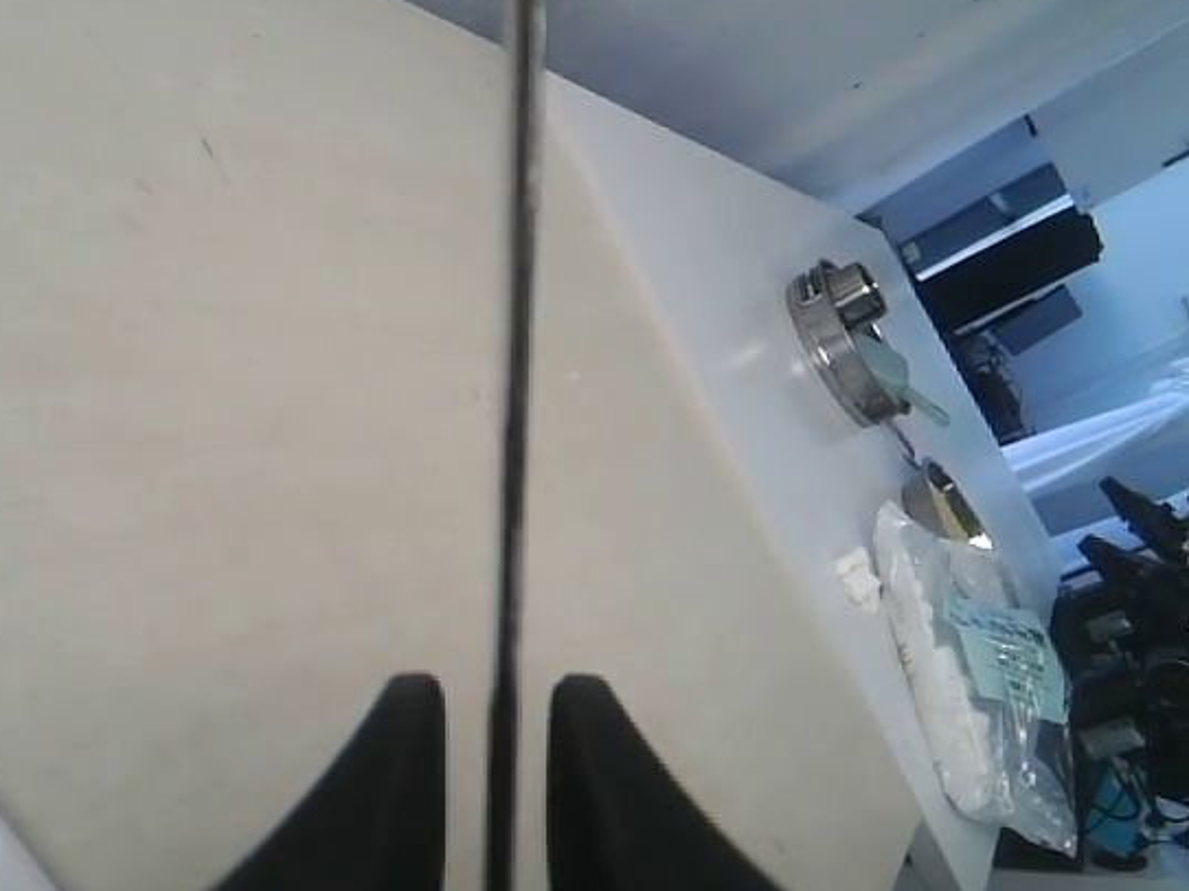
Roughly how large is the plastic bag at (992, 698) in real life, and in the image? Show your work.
Real span ≈ 27.2 cm
Opposite edges: (941, 537), (1038, 843)
Span in pixels = √((1038 − 941)² + (843 − 537)²) = 321 px
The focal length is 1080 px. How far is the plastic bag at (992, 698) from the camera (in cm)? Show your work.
Distance = focal length × real span / span in pixels = 1080 × 27.2 / 321 = 91.5 cm
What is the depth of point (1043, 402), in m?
5.251
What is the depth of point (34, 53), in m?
0.438
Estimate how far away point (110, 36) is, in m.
0.485
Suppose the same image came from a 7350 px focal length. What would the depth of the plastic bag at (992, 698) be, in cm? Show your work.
Distance = focal length × real span / span in pixels = 7350 × 27.2 / 321 = 622.8 cm
